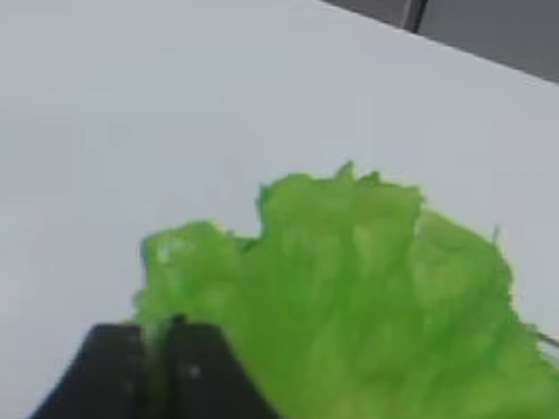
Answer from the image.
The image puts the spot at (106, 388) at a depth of 9.8cm.
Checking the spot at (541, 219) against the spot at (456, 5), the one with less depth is the spot at (541, 219).
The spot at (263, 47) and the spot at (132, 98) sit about 5.3cm from each other.
